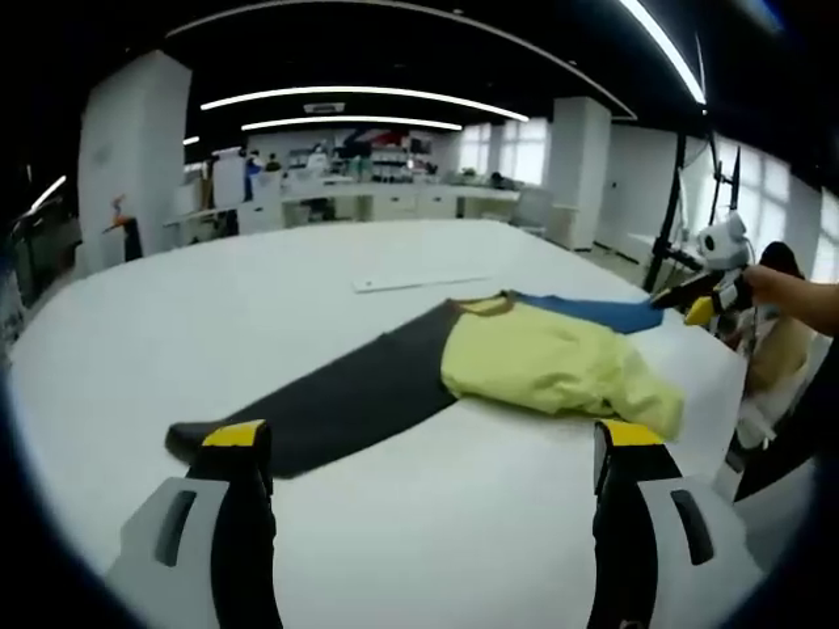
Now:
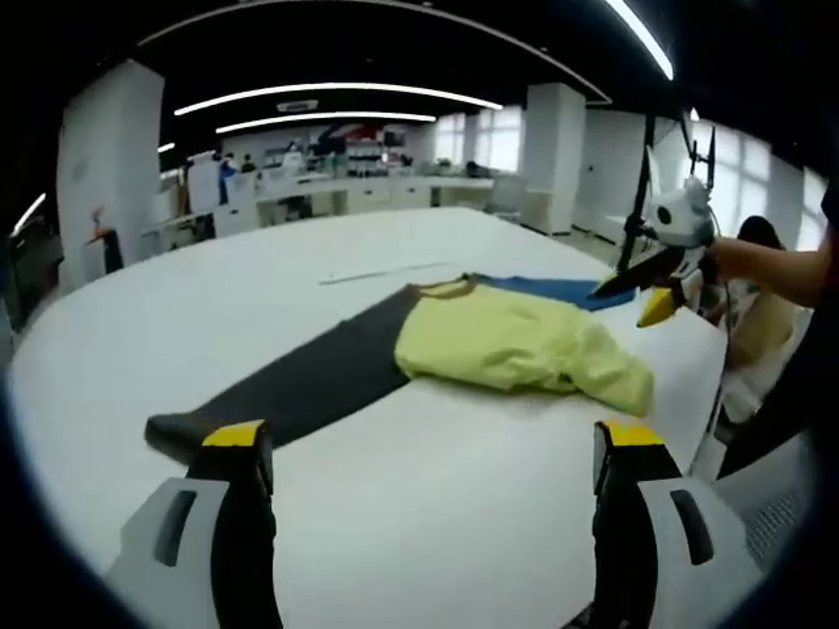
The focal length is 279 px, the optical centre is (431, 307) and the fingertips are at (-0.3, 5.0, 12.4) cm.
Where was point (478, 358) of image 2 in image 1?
[527, 381]
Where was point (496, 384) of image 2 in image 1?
[542, 408]
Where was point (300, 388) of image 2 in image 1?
[342, 403]
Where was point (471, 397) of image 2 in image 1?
[517, 420]
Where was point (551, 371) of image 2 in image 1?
[594, 396]
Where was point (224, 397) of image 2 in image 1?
[258, 407]
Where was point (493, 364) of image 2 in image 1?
[542, 388]
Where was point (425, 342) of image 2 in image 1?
[470, 361]
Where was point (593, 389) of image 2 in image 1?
[629, 414]
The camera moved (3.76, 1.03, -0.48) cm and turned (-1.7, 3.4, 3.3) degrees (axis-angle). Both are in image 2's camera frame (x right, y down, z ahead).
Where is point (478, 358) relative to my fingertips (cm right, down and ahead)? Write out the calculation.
Match in image 1: (527, 381)
Lens distortion: too large to triangulate
Estimated depth ≈ 27.9 cm
Right of the camera = (x − centre x) × depth ÷ focal length = (478 − 431) × 27.9 ÷ 279 = 4.7 cm
Down from the camera = (y − centre y) × depth ÷ focal length = (358 − 307) × 27.9 ÷ 279 = 5.1 cm
Offset = (right, down, depth) − fingertips = (4.7, 5.1, 27.9) − (-0.3, 5.0, 12.4) = (5.0, 0.1, 15.5) cm
Between the fingers? no
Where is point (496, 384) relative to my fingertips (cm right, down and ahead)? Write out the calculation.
Match in image 1: (542, 408)
Lens distortion: too large to triangulate
Estimated depth ≈ 26.7 cm
Right of the camera ≈ 6.5 cm
Down from the camera ≈ 7.8 cm
Offset = (right, down, depth) − fingertips = (6.5, 7.8, 26.7) − (-0.3, 5.0, 12.4) = (6.8, 2.8, 14.3) cm
Between the fingers? no
